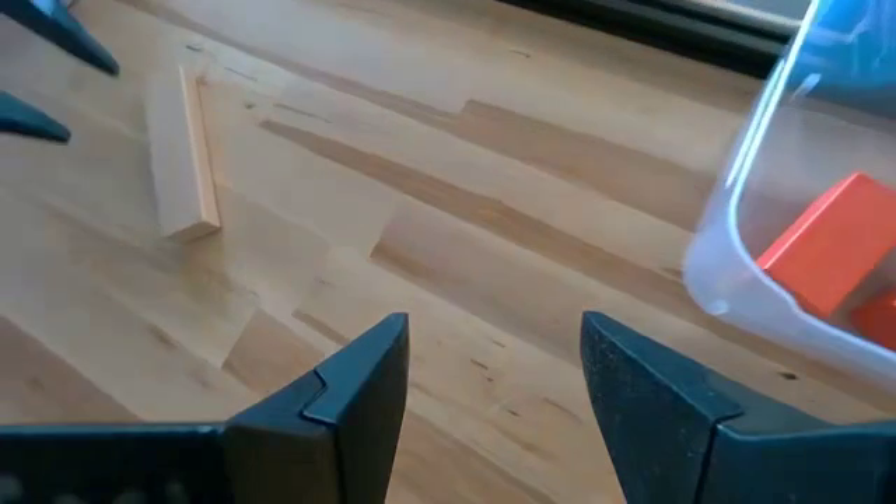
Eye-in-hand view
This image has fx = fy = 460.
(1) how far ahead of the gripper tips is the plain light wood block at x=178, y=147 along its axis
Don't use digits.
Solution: Twenty centimetres.
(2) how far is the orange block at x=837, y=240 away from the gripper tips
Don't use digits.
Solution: Seventeen centimetres.
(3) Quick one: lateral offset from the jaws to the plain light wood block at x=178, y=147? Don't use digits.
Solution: Nineteen centimetres left.
